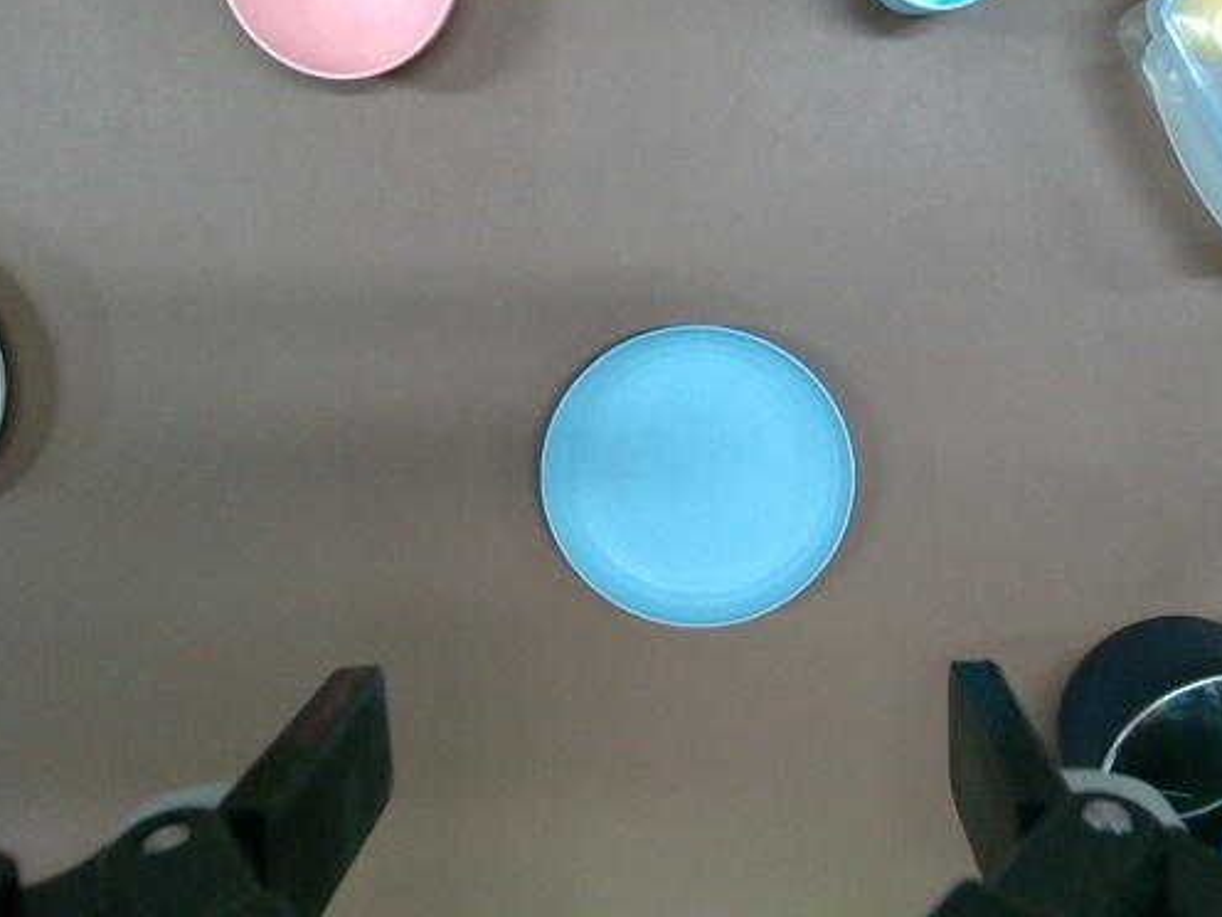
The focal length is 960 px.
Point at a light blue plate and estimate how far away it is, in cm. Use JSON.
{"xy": [698, 459], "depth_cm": 62.1}
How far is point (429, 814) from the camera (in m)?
0.67
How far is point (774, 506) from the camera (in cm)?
62.5
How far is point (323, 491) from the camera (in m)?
0.63
